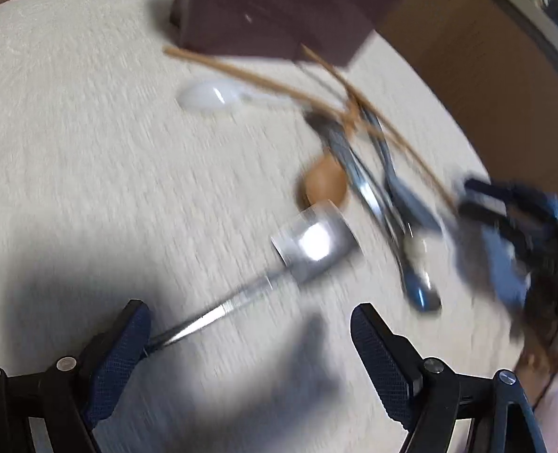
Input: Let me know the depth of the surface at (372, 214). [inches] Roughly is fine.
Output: 7 in.
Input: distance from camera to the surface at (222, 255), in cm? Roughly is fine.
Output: 13 cm.
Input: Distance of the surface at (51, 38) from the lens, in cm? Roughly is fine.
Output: 14 cm.
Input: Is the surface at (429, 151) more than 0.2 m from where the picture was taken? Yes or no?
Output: Yes.
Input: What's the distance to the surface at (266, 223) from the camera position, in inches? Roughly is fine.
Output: 6 in.
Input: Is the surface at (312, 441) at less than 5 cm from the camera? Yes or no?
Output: No.
